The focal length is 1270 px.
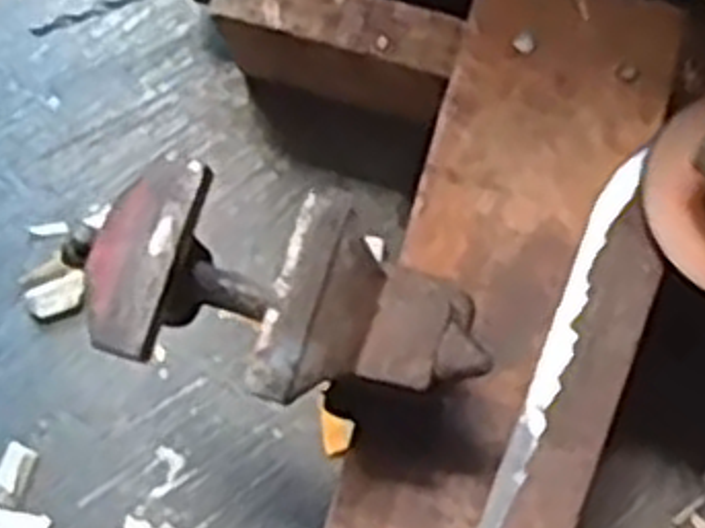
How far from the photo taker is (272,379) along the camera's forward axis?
37.2 centimetres

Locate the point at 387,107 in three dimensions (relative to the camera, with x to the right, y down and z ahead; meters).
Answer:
(0.015, -0.068, 0.555)

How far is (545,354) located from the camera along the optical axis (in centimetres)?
44.2

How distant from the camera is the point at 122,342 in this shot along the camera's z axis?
1.227 feet

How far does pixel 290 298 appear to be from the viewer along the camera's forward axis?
372 mm

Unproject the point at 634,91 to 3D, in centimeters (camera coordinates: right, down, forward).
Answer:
(10.3, -6.3, 45.8)

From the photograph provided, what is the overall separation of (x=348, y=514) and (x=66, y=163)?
9.14 inches

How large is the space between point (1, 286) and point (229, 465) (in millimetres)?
128

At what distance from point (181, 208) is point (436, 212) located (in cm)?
11.0

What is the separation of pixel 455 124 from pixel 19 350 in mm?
228

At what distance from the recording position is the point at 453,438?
0.44 meters

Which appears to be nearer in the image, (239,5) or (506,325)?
(506,325)

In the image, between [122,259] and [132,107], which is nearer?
[122,259]

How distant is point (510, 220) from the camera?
452 millimetres

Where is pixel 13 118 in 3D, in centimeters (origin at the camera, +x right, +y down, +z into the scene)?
(-15.2, -6.6, 58.9)

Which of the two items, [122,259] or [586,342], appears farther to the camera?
[586,342]

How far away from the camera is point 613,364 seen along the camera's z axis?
0.44 metres

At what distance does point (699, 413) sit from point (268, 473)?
0.614ft

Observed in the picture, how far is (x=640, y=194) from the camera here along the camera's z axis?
0.45m

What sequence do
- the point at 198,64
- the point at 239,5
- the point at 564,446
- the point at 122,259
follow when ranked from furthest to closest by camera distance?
the point at 198,64, the point at 239,5, the point at 564,446, the point at 122,259

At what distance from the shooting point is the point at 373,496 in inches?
17.33

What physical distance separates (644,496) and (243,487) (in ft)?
0.56

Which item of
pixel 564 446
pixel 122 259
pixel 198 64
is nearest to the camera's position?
pixel 122 259
